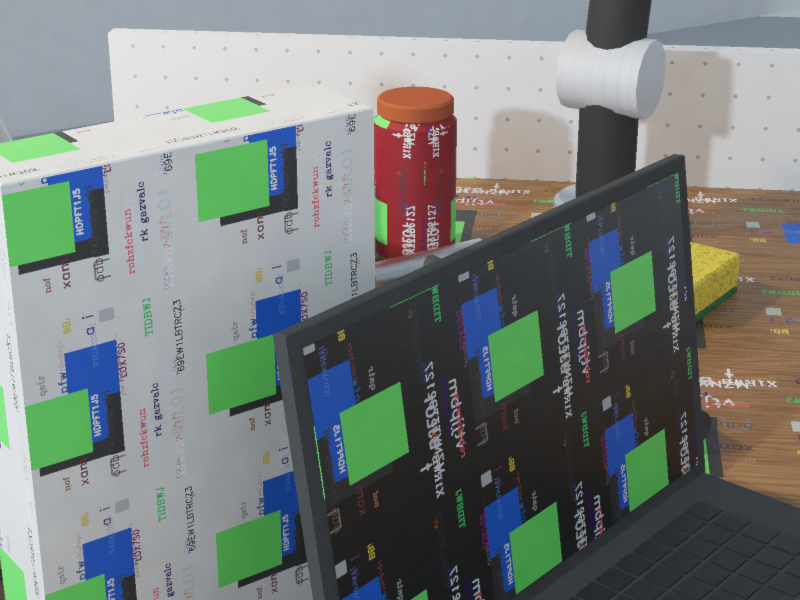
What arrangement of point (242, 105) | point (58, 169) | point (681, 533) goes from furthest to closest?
point (681, 533) → point (242, 105) → point (58, 169)

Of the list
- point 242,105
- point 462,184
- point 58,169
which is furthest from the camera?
point 462,184

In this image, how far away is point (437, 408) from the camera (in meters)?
0.772

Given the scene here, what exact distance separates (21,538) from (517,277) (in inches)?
10.98

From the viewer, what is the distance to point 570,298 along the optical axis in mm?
847

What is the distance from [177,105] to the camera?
1539 millimetres

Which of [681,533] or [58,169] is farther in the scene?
[681,533]

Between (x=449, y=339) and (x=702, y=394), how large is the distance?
1.260 feet

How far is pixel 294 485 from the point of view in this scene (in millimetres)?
806

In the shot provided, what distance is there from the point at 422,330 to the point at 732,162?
81.1 centimetres

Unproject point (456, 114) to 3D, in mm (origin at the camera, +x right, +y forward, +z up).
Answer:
(54, 1508, 179)

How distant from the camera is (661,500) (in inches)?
37.18

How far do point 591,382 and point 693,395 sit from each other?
0.114 metres

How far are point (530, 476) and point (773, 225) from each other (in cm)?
65.2

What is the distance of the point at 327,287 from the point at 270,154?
0.265 feet

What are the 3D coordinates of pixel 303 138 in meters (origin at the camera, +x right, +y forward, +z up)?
(-0.046, 0.738, 0.076)

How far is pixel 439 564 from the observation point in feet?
2.583

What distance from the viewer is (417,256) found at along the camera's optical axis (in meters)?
1.273

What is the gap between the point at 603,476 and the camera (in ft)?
2.927

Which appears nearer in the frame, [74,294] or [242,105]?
[74,294]

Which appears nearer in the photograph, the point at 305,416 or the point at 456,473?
the point at 305,416

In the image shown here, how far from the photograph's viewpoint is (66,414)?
0.710m

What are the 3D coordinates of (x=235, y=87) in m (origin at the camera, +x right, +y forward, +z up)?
(-0.160, 1.524, 0.207)
